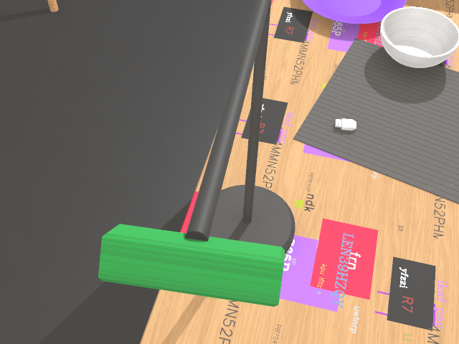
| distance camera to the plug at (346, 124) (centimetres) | 88.6 |
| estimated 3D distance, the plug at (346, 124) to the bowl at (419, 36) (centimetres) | 24.7 |
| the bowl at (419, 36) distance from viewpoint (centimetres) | 100.9 |
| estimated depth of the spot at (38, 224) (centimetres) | 157.4 |
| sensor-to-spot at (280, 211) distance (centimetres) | 77.9 |
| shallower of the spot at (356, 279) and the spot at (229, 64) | spot at (356, 279) |
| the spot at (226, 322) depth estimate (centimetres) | 70.4 |
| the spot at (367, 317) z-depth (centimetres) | 70.9 |
